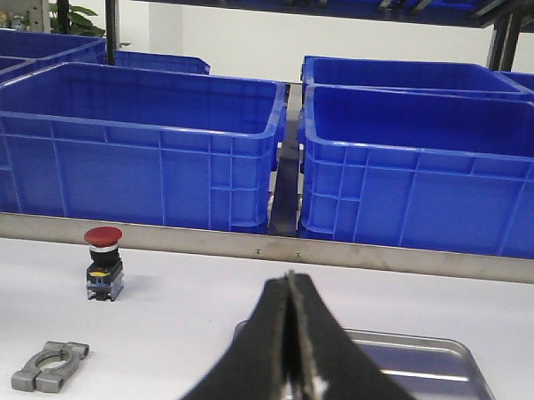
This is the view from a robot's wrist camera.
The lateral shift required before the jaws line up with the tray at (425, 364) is 13.5 cm right.
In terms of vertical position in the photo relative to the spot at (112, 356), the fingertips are further up.
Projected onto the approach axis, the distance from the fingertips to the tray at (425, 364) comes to 24.0 cm.
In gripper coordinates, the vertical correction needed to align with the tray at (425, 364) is 23.5 cm down.
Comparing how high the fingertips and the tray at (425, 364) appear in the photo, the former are higher.
